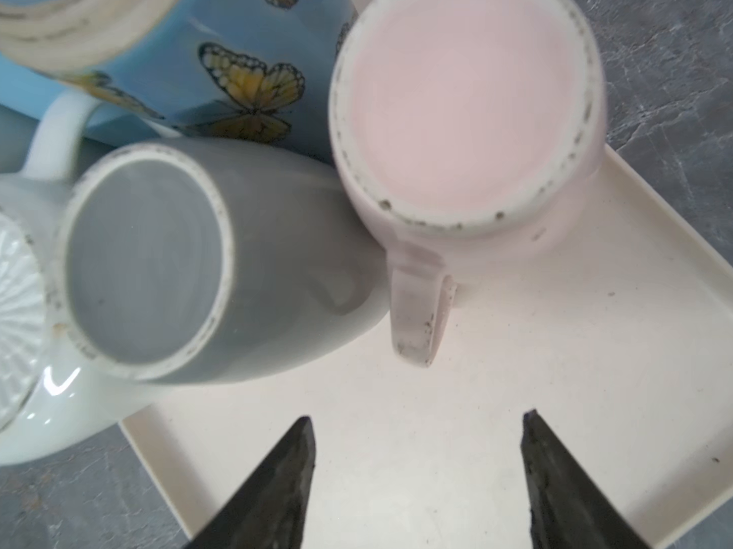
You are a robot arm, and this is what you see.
the pink mug at (467,108) sideways correction: 1.0 cm to the right
the handle at (53,149) separation from fingertips: 14.9 cm
end effector centering move for the light blue mug at (201,38): 5.1 cm to the left and 9.3 cm up
vertical gripper jog to the pink mug at (467,108) in wrist frame: 8.0 cm up
